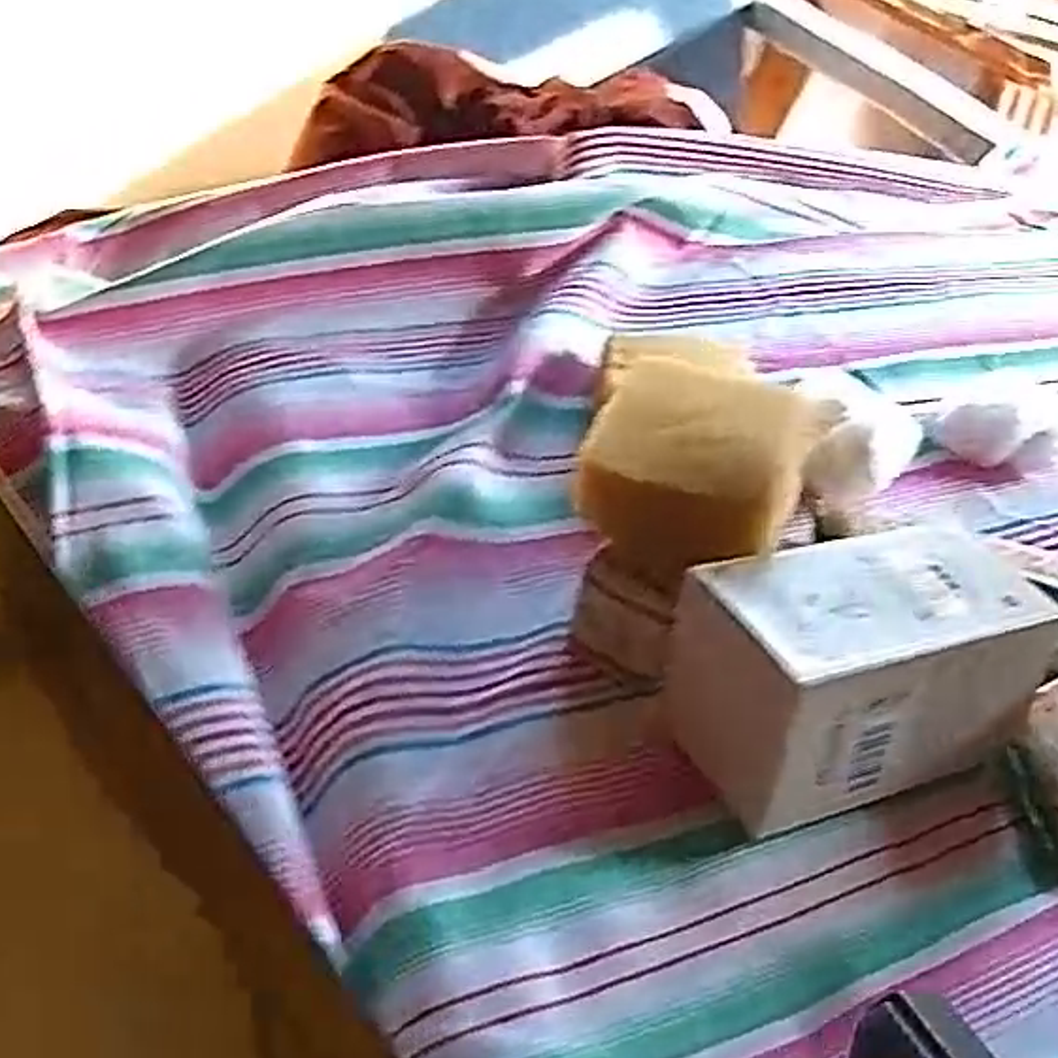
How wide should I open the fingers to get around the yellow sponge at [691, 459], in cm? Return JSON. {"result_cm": 5.9}
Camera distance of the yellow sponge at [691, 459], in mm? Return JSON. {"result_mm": 295}
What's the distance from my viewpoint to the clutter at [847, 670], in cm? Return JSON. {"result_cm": 25.6}
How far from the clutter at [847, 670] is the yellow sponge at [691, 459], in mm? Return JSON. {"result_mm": 73}
